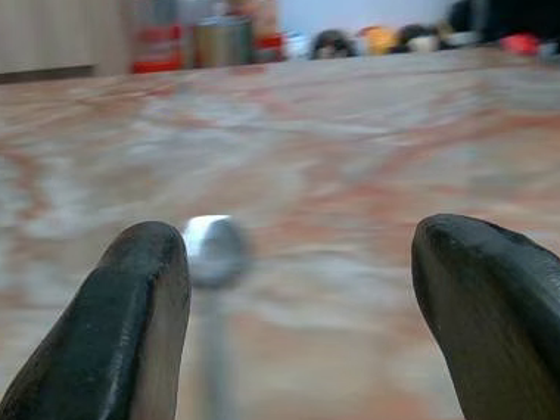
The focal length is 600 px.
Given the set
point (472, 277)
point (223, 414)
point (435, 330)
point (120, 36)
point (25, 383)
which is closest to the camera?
point (25, 383)

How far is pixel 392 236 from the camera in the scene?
348 mm

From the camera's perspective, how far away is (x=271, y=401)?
22.9 centimetres

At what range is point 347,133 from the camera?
0.53m

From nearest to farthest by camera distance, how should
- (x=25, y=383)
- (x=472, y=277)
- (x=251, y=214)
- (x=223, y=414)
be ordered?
(x=25, y=383), (x=472, y=277), (x=223, y=414), (x=251, y=214)

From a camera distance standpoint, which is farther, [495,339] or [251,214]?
[251,214]

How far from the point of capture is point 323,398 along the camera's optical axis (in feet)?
0.76

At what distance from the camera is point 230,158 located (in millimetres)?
487

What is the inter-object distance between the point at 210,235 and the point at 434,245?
8.92 inches

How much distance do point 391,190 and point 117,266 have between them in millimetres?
347

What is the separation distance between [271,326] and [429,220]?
17.9cm

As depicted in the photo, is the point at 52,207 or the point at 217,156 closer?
the point at 52,207

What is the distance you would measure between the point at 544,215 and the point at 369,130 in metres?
0.20

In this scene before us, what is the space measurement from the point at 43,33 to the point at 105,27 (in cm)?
11.9

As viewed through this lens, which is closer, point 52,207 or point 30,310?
point 30,310

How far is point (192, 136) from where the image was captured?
0.55 m

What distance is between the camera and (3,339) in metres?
0.28

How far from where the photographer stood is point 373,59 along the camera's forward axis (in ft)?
2.76

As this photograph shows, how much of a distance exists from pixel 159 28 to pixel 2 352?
1.02m

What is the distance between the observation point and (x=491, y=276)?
78 mm

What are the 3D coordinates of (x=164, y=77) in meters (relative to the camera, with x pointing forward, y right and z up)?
(0.782, -0.156, 0.177)

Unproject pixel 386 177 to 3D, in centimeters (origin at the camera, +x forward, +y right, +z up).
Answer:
(43.4, 7.6, 2.3)

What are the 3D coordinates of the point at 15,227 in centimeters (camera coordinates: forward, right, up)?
(38.6, -17.8, -1.2)
